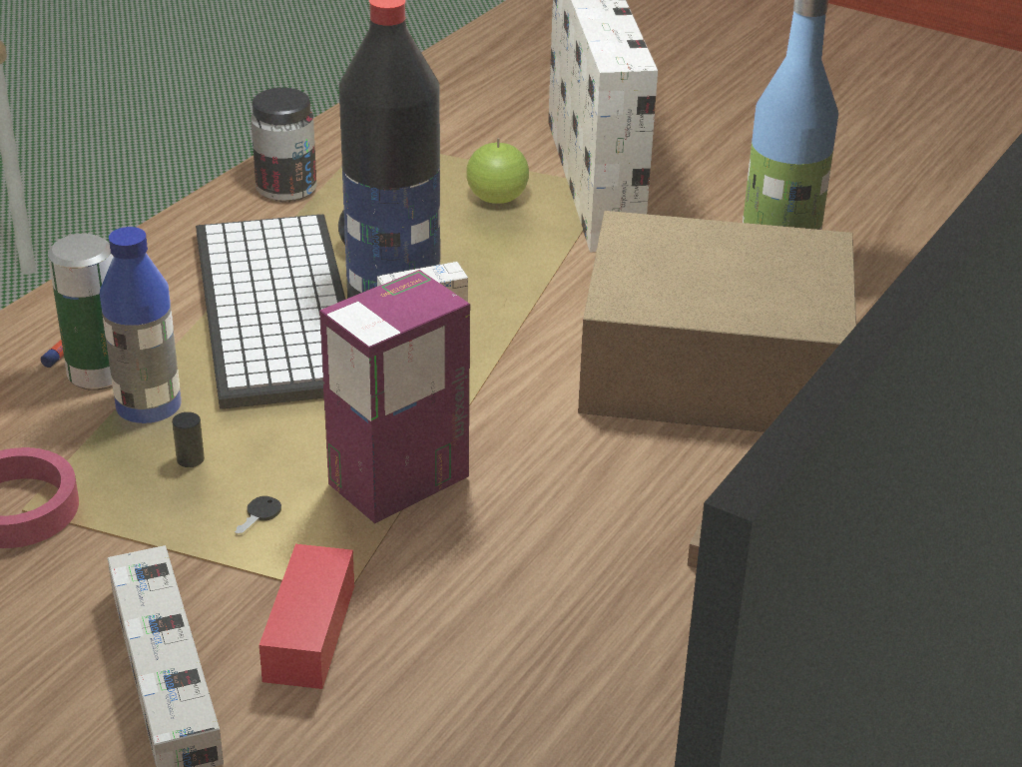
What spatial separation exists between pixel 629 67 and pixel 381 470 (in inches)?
19.84

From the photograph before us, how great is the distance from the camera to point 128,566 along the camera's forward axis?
128.1 centimetres

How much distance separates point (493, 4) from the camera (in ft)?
14.37

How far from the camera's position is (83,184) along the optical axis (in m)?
3.58

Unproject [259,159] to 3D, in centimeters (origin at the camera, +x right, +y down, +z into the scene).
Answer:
(-25.9, -23.1, 177.3)

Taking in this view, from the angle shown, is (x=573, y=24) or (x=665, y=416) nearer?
(x=665, y=416)

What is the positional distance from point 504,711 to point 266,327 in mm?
506

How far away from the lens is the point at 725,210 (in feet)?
5.92

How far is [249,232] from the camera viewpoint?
1.71 metres

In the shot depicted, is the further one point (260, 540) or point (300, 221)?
point (300, 221)

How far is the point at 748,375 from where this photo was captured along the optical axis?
1.46 metres

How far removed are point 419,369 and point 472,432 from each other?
0.17 metres

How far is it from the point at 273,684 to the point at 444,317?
30.4cm

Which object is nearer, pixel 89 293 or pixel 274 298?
pixel 89 293

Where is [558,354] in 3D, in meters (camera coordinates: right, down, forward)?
(0.044, -0.027, 1.582)

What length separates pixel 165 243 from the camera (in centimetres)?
172.7

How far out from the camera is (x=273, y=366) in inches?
60.01
